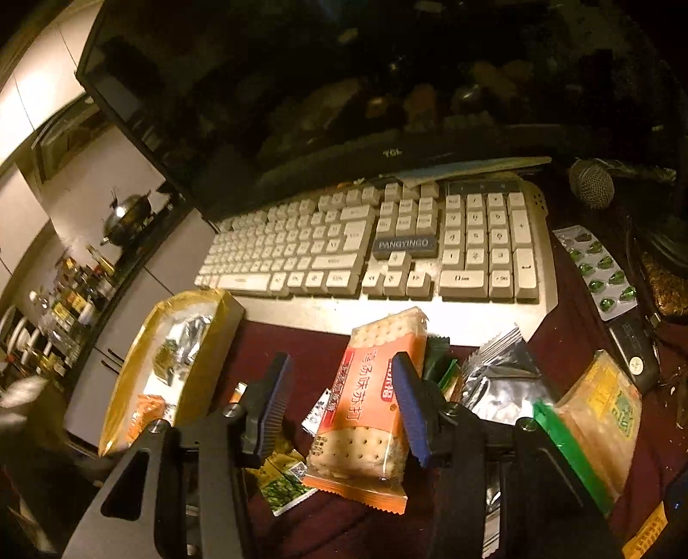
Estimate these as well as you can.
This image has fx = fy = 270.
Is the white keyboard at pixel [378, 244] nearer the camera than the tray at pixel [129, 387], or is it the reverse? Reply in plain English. In this photo, of the white keyboard at pixel [378, 244] and the tray at pixel [129, 387], the one closer to the camera is the white keyboard.
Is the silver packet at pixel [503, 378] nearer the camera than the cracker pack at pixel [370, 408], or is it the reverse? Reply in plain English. In this photo, of the silver packet at pixel [503, 378] and the cracker pack at pixel [370, 408], the one closer to the camera is the silver packet.
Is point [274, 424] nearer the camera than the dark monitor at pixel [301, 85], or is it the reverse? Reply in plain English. In this photo, of point [274, 424] and the dark monitor at pixel [301, 85], the one closer to the camera is point [274, 424].
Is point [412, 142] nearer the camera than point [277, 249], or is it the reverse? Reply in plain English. In this photo, of point [412, 142] and point [277, 249], the one closer to the camera is point [412, 142].
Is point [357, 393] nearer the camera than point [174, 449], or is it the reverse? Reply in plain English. In this photo, of point [357, 393] and point [174, 449], the one closer to the camera is point [174, 449].
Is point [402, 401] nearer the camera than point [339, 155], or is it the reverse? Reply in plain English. In this photo, of point [402, 401] and point [339, 155], the one closer to the camera is point [402, 401].
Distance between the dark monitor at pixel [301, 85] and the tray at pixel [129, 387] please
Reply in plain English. The estimated distance from the tray at pixel [129, 387] to the dark monitor at pixel [301, 85] is 444 millimeters.
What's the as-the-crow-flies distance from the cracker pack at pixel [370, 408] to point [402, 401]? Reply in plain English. The Euclidean distance from the cracker pack at pixel [370, 408] to point [402, 401] measures 38 millimeters.
